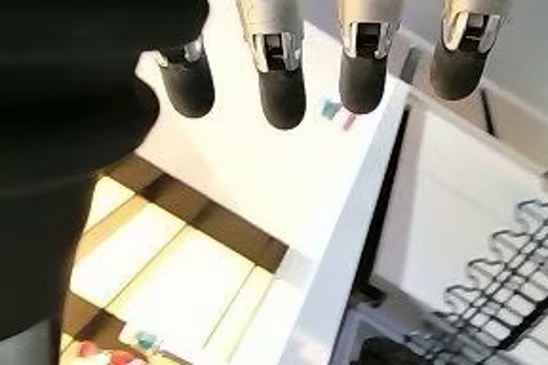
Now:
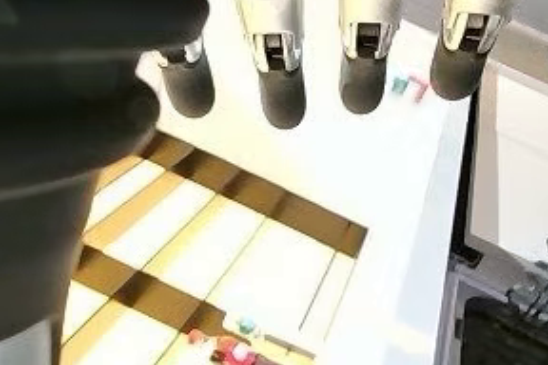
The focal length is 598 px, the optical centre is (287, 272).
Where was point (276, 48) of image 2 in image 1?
on the gripper
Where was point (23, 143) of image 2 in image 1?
on the gripper
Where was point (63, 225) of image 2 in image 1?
on the gripper
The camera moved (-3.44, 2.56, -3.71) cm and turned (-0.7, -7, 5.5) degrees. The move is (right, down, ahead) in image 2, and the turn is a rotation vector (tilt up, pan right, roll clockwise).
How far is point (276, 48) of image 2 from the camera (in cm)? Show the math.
Match in image 1: it moves with the camera, so can't triangulate
Estimated depth ≈ 17.2 cm
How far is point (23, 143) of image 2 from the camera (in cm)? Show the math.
Match in image 1: it moves with the camera, so can't triangulate
Estimated depth ≈ 5.5 cm
